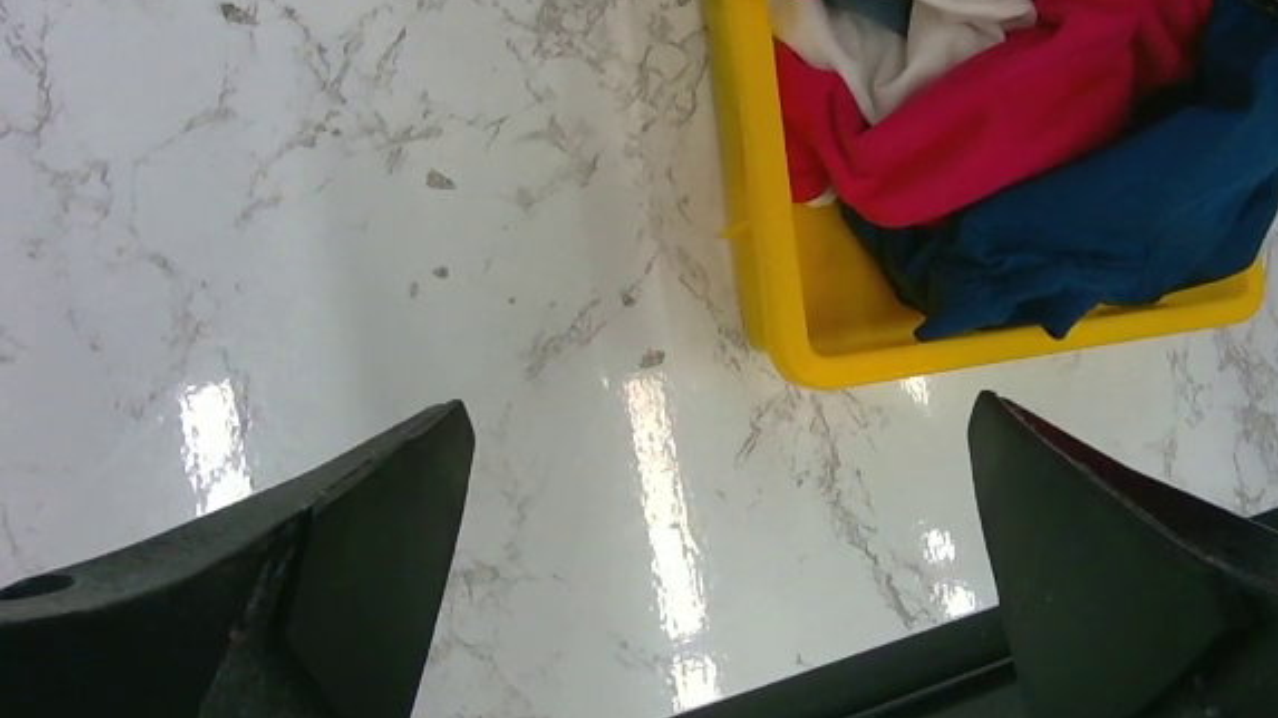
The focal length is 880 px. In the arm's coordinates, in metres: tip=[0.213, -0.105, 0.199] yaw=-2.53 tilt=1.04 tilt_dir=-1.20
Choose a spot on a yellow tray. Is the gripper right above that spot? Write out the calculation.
Yellow tray: pixel (826, 315)
Where the gripper would land: (531, 421)
Gap right in the image ≈ 0.124 m
Gap up in the image ≈ 0.044 m
Image right, in the arm's axes = (cos(yaw), sin(yaw)) = (cos(-2.53), sin(-2.53)) = (-0.819, -0.574)
Image up, in the arm's axes = (-sin(yaw), cos(yaw)) = (0.574, -0.819)
Move = gap right * image right + gap up * image up = 0.124 * (-0.819, -0.574) + 0.044 * (0.574, -0.819) = (-0.076, -0.107) m
Target = tip + move = (0.213, -0.105) + (-0.076, -0.107) = (0.137, -0.212) m
Distance to move = sqrt((-0.076)^2 + (-0.107)^2) = 0.131 m
Lined up (within 0.02 m)? 0.131 >= 0.02, so no
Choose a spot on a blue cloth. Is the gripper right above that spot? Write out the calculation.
Blue cloth: pixel (1167, 210)
Where the gripper would land: (531, 421)
Gap right in the image ≈ 0.210 m
Gap up in the image ≈ 0.074 m
Image right, in the arm's axes = (cos(yaw), sin(yaw)) = (cos(-2.53), sin(-2.53)) = (-0.819, -0.574)
Image up, in the arm's axes = (-sin(yaw), cos(yaw)) = (0.574, -0.819)
Move = gap right * image right + gap up * image up = 0.210 * (-0.819, -0.574) + 0.074 * (0.574, -0.819) = (-0.130, -0.181) m
Target = tip + move = (0.213, -0.105) + (-0.130, -0.181) = (0.083, -0.286) m
Distance to move = sqrt((-0.130)^2 + (-0.181)^2) = 0.223 m
Lined up (within 0.02 m)? 0.223 >= 0.02, so no
